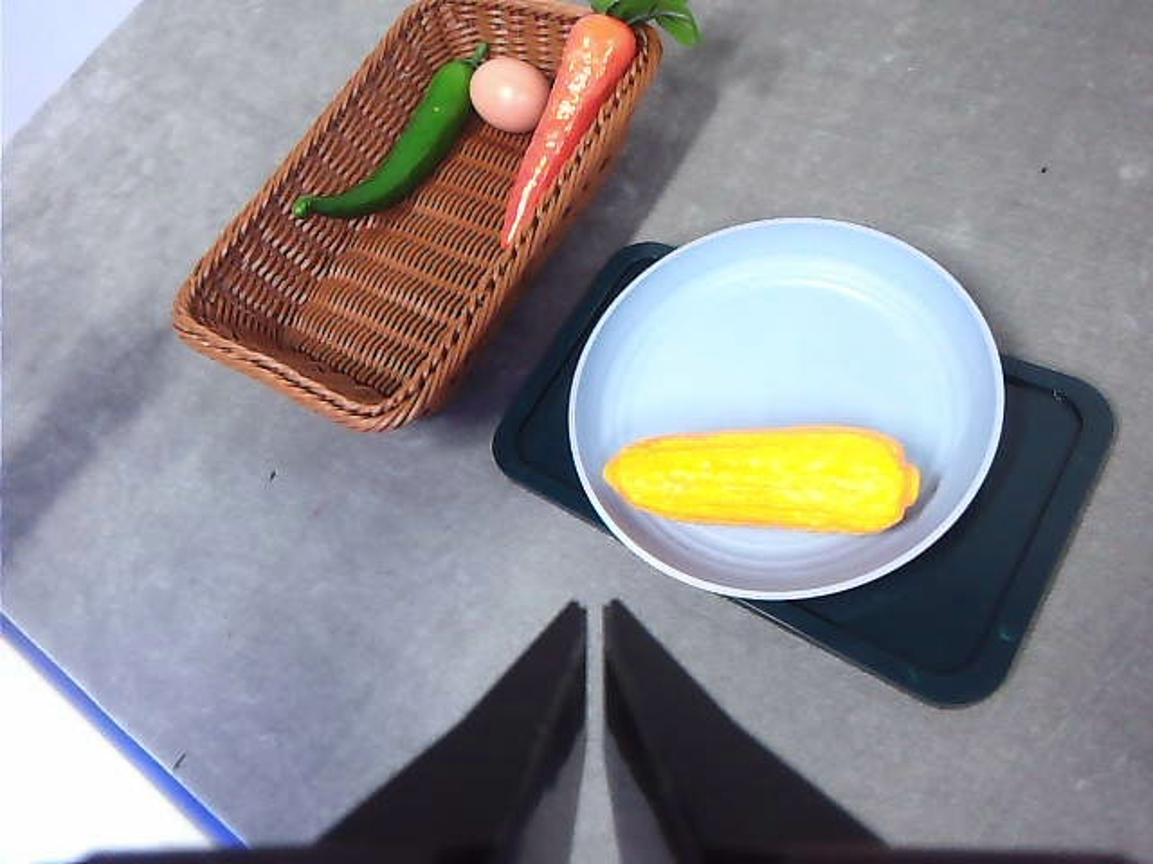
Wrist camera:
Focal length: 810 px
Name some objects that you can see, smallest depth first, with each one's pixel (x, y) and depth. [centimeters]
- yellow corn cob: [813, 477]; 34.3 cm
- black tray: [946, 627]; 34.4 cm
- light blue plate: [798, 319]; 42.4 cm
- orange carrot: [600, 45]; 45.2 cm
- brown wicker basket: [370, 323]; 49.9 cm
- brown egg: [510, 94]; 50.8 cm
- green chili pepper: [435, 125]; 52.7 cm

